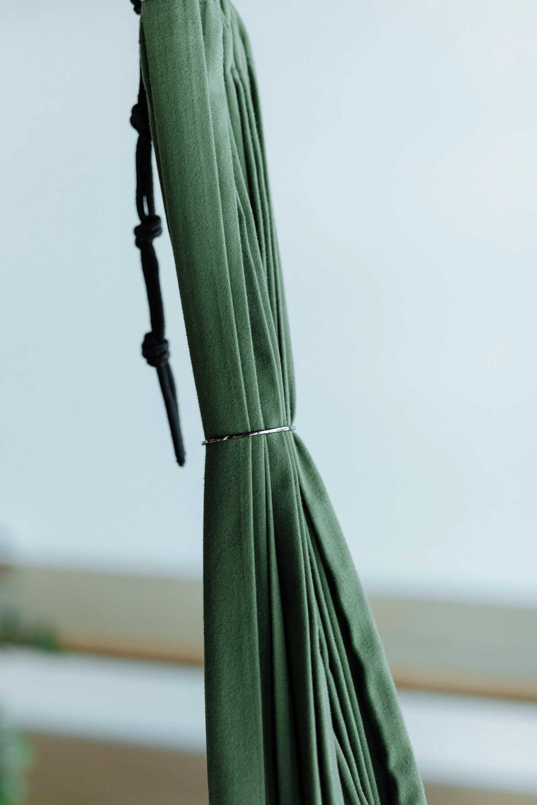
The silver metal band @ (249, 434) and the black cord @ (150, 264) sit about 13cm from each other.
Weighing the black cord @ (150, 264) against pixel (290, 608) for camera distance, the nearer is pixel (290, 608).
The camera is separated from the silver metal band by 35cm.
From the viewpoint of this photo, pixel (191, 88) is 34cm away.
